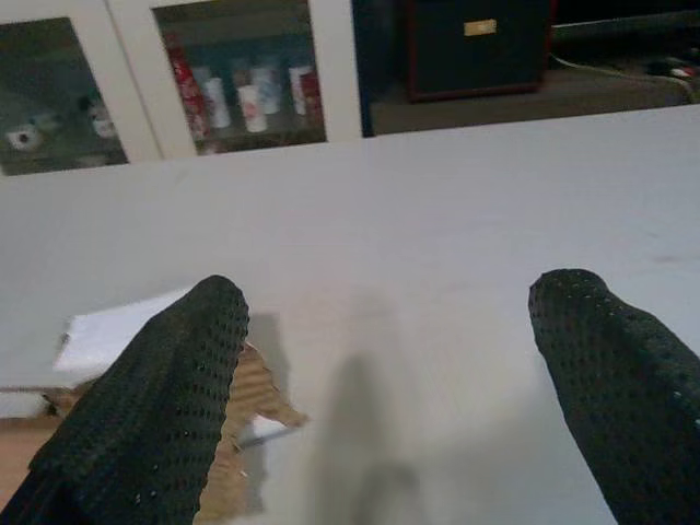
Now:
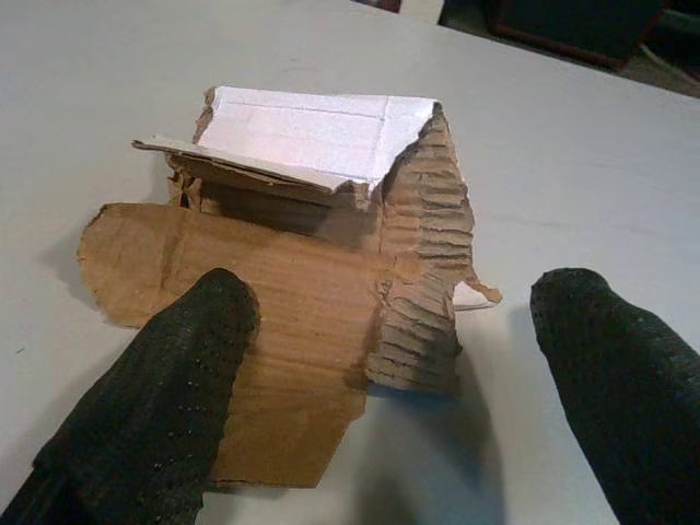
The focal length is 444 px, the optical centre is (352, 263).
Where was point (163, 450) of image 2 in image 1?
on the gripper
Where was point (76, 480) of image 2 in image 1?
on the gripper
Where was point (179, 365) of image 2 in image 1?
on the gripper
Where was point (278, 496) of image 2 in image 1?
out of view
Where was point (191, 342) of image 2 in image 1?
on the gripper
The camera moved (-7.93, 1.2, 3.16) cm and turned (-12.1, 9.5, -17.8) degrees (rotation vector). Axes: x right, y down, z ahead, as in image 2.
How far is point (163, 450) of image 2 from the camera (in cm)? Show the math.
Same point in image 1: it moves with the camera, so can't triangulate
Estimated depth ~ 6.2 cm
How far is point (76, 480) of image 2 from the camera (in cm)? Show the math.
Same point in image 1: it moves with the camera, so can't triangulate
Estimated depth ~ 5.2 cm
